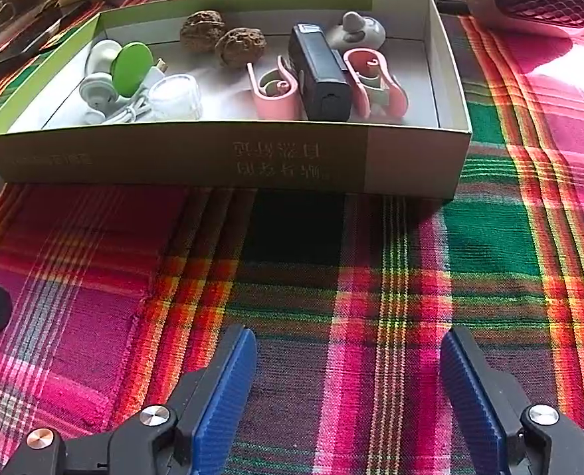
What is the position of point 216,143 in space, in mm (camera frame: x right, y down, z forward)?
(-29, -35, 151)

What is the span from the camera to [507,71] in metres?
0.22

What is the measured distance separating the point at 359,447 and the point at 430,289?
0.191 feet

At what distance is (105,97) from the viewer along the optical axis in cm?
21.0

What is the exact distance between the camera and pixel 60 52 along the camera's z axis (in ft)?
0.72

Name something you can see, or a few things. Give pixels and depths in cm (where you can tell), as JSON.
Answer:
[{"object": "clear jar", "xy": [175, 95]}, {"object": "green-and-white gadget", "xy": [117, 74], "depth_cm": 20.5}, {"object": "shallow green box", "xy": [227, 163], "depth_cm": 15.9}]

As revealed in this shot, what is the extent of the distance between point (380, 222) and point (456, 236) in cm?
2.9

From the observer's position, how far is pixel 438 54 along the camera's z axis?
19.1 cm

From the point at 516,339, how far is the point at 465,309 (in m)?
0.02

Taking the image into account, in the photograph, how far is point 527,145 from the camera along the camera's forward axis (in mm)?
175

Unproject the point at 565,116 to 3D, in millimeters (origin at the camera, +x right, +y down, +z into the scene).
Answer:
(153, -70, 188)

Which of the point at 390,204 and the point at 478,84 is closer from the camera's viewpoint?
the point at 390,204

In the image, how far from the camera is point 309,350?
125 mm

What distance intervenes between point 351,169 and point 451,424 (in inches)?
3.79

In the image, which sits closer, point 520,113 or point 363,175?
point 363,175

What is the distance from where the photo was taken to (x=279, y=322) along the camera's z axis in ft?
0.43

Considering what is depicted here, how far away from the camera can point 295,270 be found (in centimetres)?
14.4

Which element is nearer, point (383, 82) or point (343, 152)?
point (343, 152)
